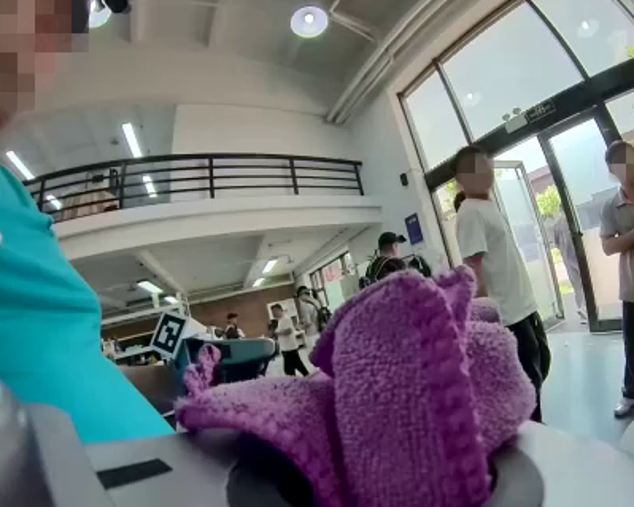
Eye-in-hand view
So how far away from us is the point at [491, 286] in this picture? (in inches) 32.7 in
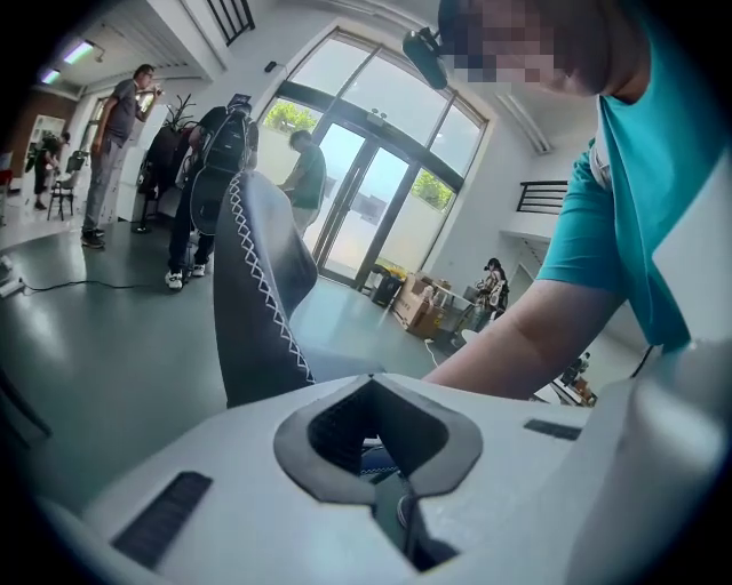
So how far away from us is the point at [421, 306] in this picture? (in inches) 87.8 in
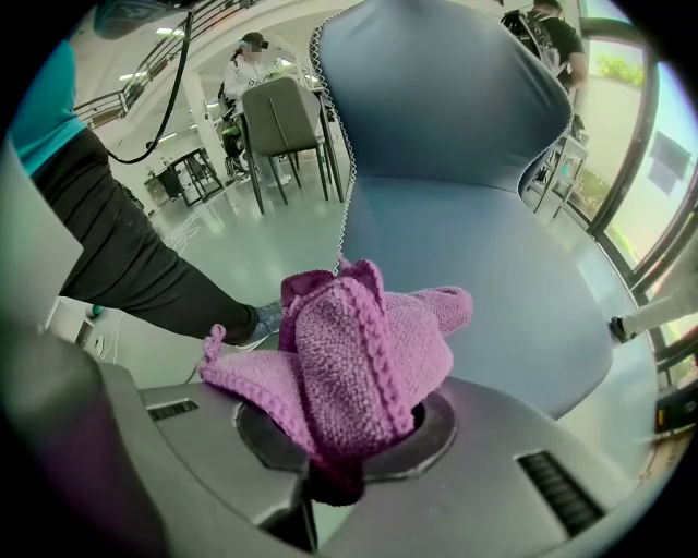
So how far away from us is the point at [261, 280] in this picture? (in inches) 28.9 in
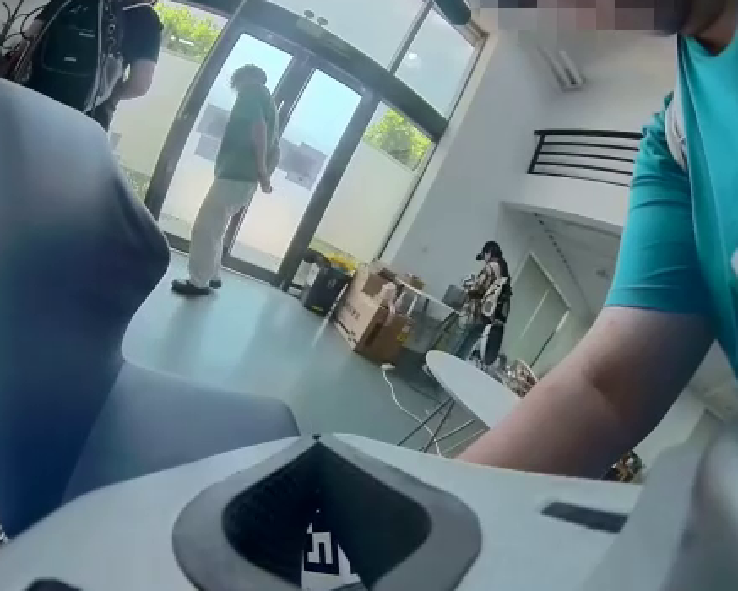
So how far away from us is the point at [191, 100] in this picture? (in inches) 66.3 in
